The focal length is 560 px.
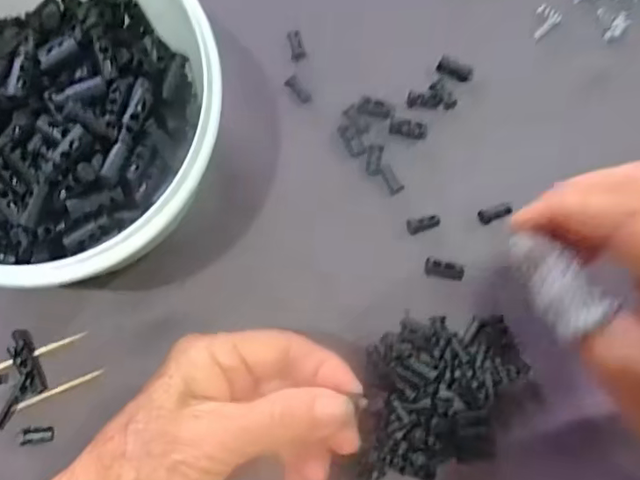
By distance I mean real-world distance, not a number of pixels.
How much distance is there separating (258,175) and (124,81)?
8.8cm

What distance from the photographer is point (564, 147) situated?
33.0 cm

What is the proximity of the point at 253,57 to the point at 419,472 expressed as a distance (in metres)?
0.240

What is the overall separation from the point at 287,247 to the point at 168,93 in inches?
3.94

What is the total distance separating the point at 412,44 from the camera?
0.335 metres

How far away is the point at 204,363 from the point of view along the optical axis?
0.226 metres

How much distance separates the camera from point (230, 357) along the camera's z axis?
0.230 meters

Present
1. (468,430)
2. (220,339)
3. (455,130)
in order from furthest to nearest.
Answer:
(455,130) > (468,430) > (220,339)

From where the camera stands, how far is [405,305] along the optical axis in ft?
1.013

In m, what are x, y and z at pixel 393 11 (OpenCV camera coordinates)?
(0.036, -0.125, 0.337)

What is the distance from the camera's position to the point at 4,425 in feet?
0.872

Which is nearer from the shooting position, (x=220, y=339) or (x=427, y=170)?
(x=220, y=339)

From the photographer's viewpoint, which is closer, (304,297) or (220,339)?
(220,339)

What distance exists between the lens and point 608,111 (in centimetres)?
33.8

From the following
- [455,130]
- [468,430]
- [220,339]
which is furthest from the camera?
[455,130]

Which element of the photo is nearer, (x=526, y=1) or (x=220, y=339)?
(x=220, y=339)

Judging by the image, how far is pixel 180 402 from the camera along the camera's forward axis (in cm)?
21.7

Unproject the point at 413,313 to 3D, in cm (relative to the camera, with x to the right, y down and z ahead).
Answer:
(4.6, 4.0, 30.8)

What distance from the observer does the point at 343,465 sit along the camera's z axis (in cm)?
28.5

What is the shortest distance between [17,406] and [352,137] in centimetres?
23.3

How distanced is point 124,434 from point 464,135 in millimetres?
234

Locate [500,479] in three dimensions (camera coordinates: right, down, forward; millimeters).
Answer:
(87, 121, 292)

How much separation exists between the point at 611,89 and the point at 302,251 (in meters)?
0.185
